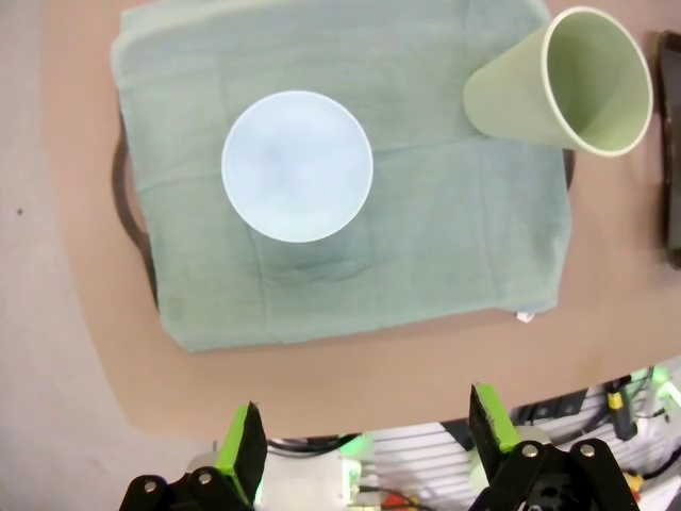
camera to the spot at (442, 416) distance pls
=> 17.4 inches.
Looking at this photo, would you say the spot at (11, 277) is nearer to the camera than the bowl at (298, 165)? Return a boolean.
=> False
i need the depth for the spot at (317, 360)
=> 15.5 inches.
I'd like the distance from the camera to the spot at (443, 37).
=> 11.4 inches.
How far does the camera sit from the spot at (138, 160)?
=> 12.1 inches.
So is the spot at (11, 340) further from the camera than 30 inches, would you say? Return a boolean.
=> True
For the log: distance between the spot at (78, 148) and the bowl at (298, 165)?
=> 8.5 inches.
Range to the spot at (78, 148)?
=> 11.7 inches.
